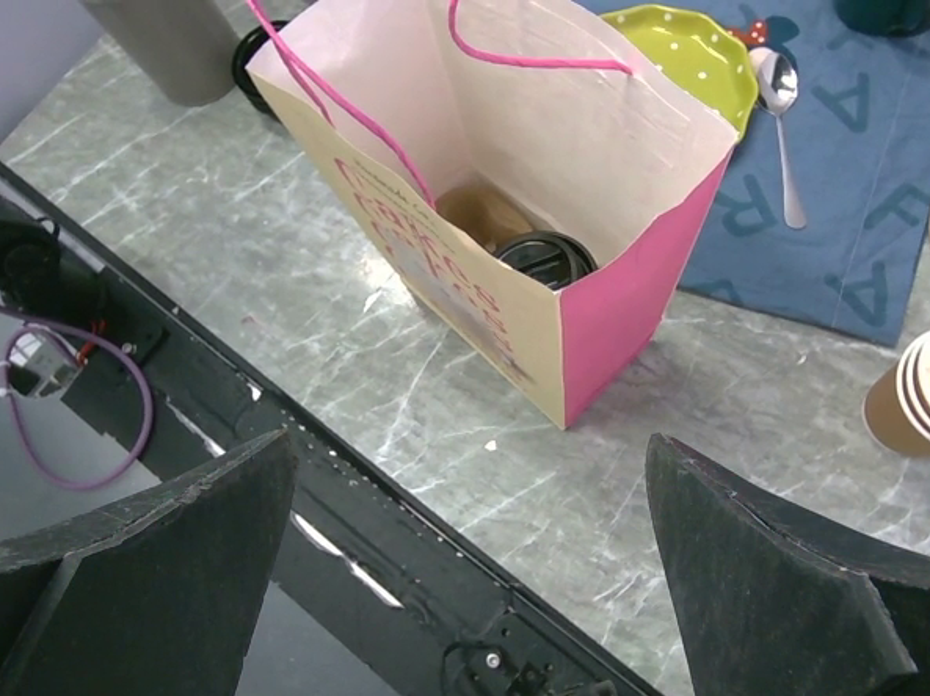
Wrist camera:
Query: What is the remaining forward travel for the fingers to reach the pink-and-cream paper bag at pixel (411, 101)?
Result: Approx. 0.319 m.
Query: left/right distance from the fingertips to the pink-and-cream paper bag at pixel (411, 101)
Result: Left 0.049 m.
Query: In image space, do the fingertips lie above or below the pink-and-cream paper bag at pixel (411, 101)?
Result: Below.
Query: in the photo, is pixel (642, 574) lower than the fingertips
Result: Yes.
